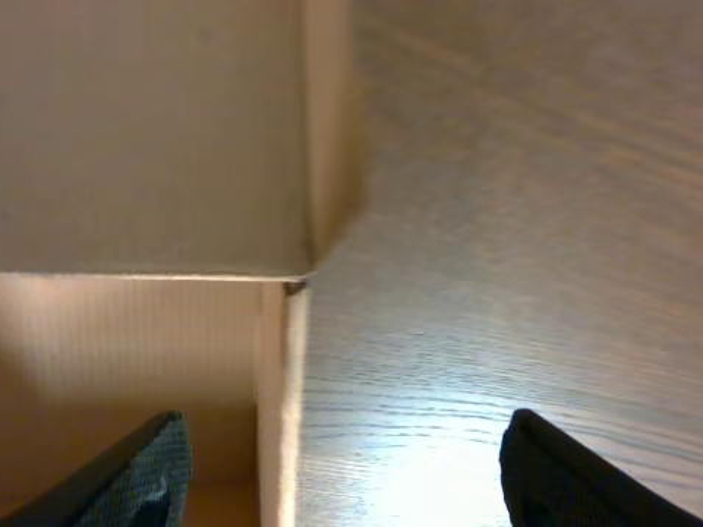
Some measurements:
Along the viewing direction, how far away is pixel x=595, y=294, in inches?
Approx. 9.8 inches.

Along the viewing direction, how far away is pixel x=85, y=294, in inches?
Approx. 7.7 inches.

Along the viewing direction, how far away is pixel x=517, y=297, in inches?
Approx. 9.4 inches.

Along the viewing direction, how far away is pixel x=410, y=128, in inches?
Approx. 8.1 inches.

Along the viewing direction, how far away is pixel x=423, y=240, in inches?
Approx. 8.7 inches.

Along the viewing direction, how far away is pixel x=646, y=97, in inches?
Approx. 8.9 inches.

